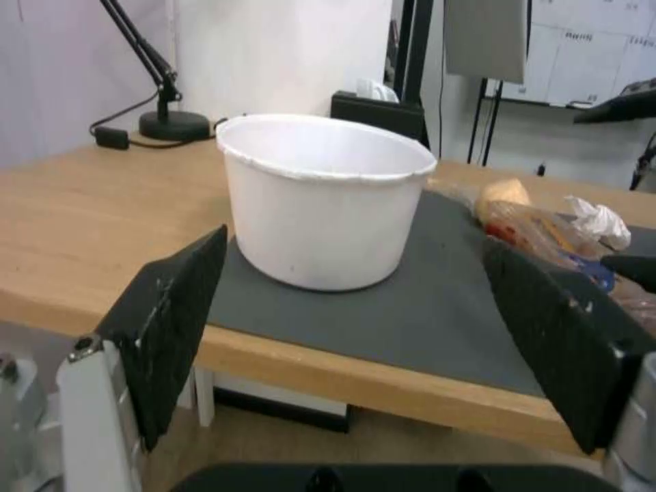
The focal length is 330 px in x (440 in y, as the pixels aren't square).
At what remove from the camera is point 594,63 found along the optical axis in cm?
249.1

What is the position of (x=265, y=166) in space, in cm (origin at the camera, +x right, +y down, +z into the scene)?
(-5.0, -4.8, 26.2)

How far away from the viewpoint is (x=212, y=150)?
0.652 m

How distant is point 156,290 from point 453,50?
6.972 feet

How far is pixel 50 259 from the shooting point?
32.0 cm

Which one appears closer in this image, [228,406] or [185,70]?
[185,70]

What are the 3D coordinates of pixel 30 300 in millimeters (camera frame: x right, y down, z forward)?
(-256, 34, 281)

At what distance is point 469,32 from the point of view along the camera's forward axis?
68.11 inches

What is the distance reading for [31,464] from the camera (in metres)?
0.070

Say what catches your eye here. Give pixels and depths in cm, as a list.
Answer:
- bowl (321, 212): 27.2 cm

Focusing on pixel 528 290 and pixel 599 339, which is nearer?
pixel 599 339

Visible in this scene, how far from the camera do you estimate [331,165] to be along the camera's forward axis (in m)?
0.449

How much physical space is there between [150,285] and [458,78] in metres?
3.086

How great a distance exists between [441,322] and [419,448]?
40.06 inches

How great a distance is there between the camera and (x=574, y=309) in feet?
0.269

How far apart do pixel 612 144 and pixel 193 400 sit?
135.15 inches

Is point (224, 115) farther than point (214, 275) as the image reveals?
Yes

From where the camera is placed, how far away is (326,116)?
840 millimetres
